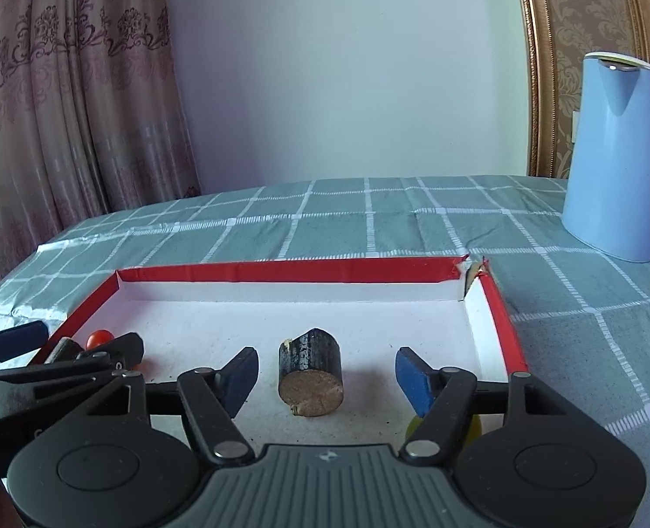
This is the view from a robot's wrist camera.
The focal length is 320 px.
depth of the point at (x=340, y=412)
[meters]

0.163 meters

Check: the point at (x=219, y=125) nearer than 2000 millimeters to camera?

Yes

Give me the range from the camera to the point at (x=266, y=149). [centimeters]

110.9 centimeters

